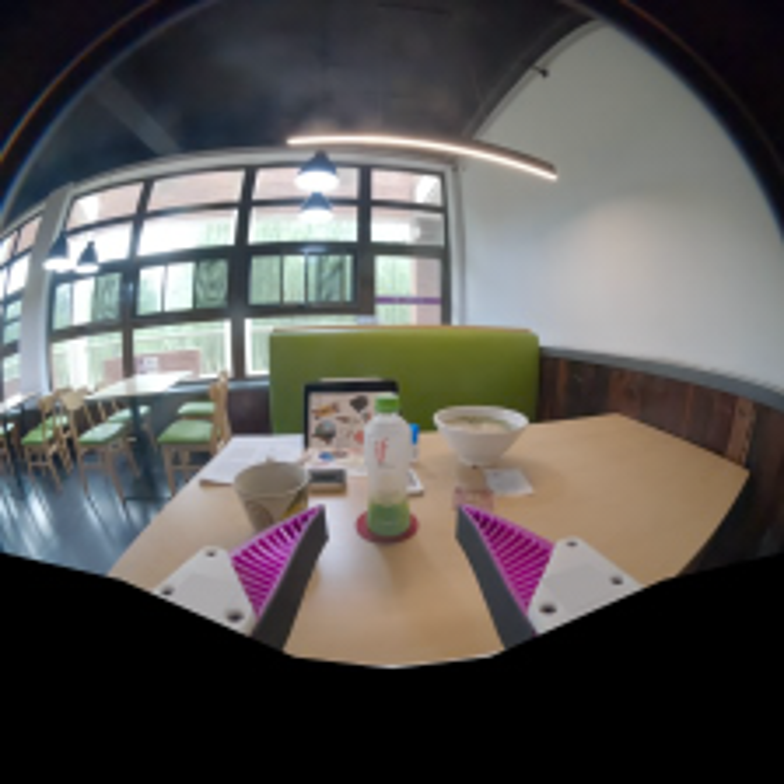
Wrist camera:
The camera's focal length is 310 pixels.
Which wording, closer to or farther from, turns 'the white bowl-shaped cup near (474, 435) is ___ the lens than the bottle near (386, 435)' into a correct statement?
farther from
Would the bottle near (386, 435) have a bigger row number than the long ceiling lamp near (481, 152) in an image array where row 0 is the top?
yes
